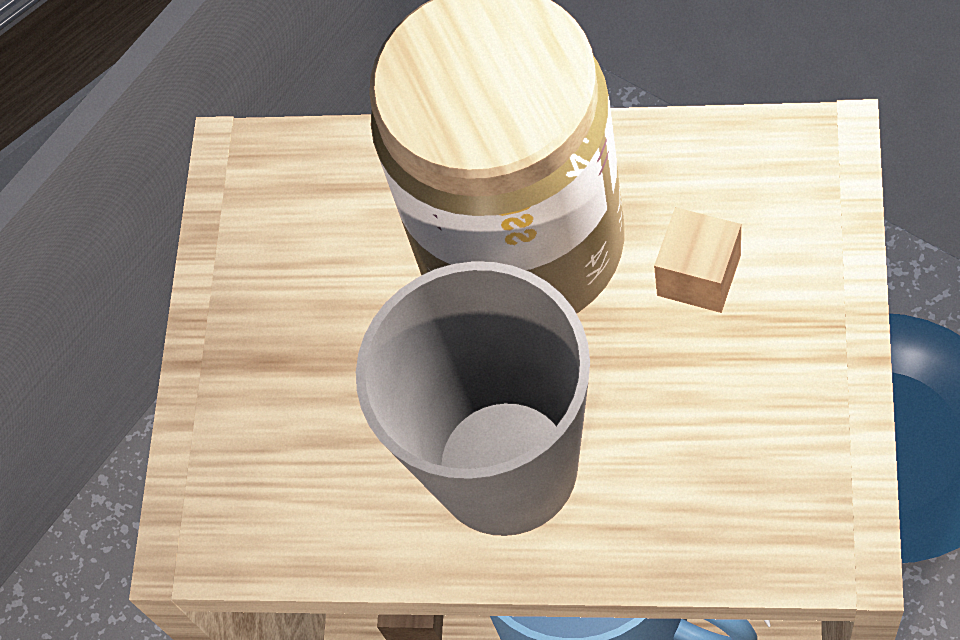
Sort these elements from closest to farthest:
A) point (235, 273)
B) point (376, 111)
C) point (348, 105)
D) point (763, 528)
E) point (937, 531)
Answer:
point (376, 111) → point (763, 528) → point (235, 273) → point (937, 531) → point (348, 105)

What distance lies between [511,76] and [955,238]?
1.879 meters

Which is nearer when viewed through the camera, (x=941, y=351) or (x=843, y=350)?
(x=843, y=350)

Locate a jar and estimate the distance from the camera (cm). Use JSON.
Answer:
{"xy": [500, 142], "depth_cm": 52.7}

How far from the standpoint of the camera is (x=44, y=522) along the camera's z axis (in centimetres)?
136.3

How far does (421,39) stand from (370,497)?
16.0cm

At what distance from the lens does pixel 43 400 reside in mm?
1273

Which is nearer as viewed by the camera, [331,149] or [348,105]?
[331,149]

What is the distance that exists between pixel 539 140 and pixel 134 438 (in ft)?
3.056

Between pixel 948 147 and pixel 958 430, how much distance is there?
1.143 metres

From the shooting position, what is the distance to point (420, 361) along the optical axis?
566 millimetres

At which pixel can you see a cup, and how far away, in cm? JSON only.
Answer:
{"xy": [480, 392], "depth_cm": 59.9}

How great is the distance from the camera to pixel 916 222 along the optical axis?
2328 millimetres

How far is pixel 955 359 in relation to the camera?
4.329 ft

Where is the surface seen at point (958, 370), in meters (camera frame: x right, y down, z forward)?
(0.359, 0.038, 1.317)

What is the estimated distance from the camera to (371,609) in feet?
1.956

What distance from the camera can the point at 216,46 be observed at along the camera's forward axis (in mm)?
1225

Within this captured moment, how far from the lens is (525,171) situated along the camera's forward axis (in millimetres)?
526

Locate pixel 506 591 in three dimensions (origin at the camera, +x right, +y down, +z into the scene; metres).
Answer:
(0.009, 0.090, 0.583)
